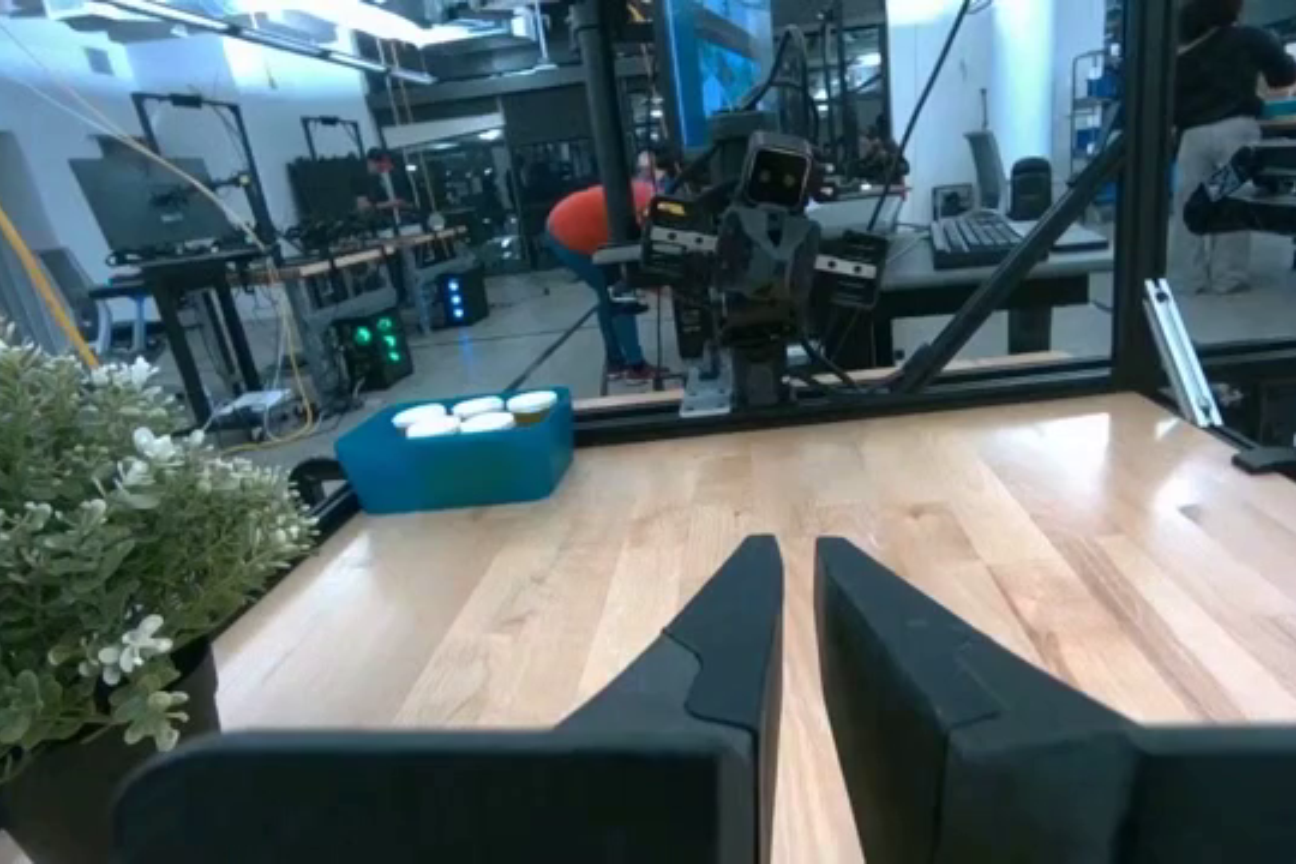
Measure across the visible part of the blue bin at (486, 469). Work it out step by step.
Actual size ≈ 19.0 cm
Edge pixels: (342, 462), (572, 442)
Size in the image = √((572 − 342)² + (462 − 442)²) = 231 px
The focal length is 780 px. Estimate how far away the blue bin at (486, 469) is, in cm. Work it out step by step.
Distance from the camera = focal length × actual size ÷ size in the image = 780 × 19.0 ÷ 231 = 64.2 cm
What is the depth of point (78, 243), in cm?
396.8
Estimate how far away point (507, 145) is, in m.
4.286
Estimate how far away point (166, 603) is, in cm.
27.7
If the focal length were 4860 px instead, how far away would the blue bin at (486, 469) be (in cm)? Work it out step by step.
Distance from the camera = focal length × actual size ÷ size in the image = 4860 × 19.0 ÷ 231 = 399.7 cm
